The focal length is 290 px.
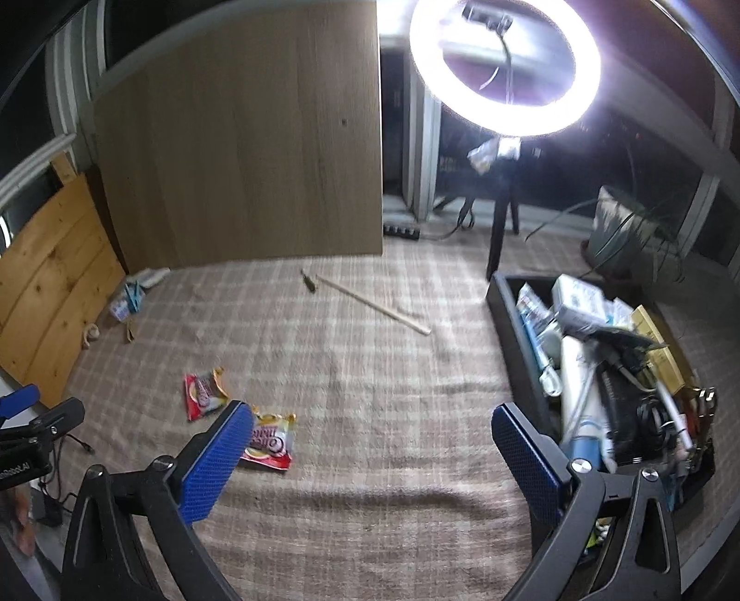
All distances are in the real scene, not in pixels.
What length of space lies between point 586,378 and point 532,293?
0.129 m

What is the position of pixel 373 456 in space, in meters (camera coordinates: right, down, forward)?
(0.005, 0.137, 0.246)

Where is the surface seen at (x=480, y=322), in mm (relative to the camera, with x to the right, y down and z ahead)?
(142, 14, 344)

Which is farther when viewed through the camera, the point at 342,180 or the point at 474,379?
the point at 342,180

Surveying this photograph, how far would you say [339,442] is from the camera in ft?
0.851

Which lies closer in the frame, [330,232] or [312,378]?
[312,378]

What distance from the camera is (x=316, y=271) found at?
1.424 ft

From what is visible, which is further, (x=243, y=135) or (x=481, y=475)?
(x=243, y=135)

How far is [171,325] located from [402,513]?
410mm

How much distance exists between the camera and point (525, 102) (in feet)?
0.884

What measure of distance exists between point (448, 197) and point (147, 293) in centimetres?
64.1

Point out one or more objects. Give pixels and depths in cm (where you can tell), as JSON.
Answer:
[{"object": "potted plant", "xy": [620, 227]}, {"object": "checked beige blanket", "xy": [370, 393], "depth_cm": 29.4}, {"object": "black tripod", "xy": [500, 231]}, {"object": "lit ring light", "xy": [504, 65]}, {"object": "black container", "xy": [514, 333], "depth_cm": 28.8}, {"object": "power strip", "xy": [401, 230], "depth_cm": 47.1}]

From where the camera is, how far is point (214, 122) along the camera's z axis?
333mm

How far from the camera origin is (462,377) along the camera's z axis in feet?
0.980

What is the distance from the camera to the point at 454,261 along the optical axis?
426mm

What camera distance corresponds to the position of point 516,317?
0.295 metres

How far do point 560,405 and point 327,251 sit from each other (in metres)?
0.403

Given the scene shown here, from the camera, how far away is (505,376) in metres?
0.294
